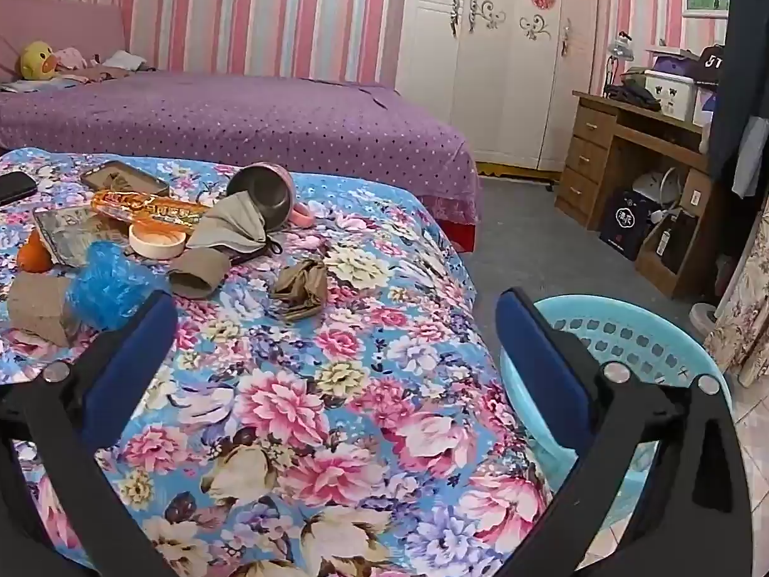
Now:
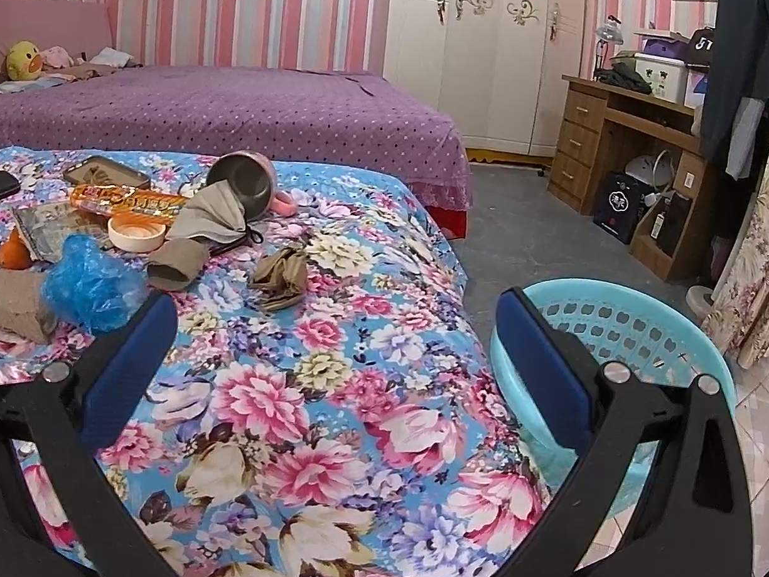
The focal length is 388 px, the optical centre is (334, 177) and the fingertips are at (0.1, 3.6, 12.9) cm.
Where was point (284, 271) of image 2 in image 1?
[306, 282]
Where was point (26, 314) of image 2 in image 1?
[49, 318]
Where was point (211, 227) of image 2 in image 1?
[232, 237]
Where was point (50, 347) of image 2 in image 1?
[72, 350]
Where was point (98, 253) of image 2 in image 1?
[125, 260]
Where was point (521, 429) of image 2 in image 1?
[529, 437]
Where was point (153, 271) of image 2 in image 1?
[176, 279]
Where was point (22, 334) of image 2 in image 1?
[45, 337]
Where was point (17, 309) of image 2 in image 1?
[41, 313]
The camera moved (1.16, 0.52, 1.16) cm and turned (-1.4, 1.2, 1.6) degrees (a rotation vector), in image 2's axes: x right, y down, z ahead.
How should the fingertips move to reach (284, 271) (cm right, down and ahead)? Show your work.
Same point in image 1: (306, 282)
Lens distortion: small
Corrected for the turn = (306, 282) rotated by (1.4, -1.2, -1.6) degrees = (301, 273)
Disparity in x = 301 - 284 = 17 px
Pixels from centre = 301 - 334 = -33 px
Depth = (focal length * move right - pixels from centre * move ahead) / disparity = (388 * 1.16 - (-33) * 1.16) / 17 = (450.08 - (-38.28)) / 17 = 488.36 / 17 = 28.7 cm
Right of the camera ~ -3.8 cm
Down from the camera ~ 7.1 cm
From the fingertips = (right, down, depth) - fingertips = (-3.8, 7.1, 28.7) - (0.1, 3.6, 12.9) = (-3.9, 3.5, 15.8) cm
Between the fingers? no
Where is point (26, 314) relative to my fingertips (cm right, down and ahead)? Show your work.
Same point in image 1: (49, 318)
Lens distortion: too large to triangulate
Depth by eye ~ 19.3 cm
Right of the camera ~ -21.5 cm
Down from the camera ~ 9.5 cm
From the fingertips = (right, down, depth) - fingertips = (-21.5, 9.5, 19.3) - (0.1, 3.6, 12.9) = (-21.6, 5.9, 6.4) cm
Between the fingers? no
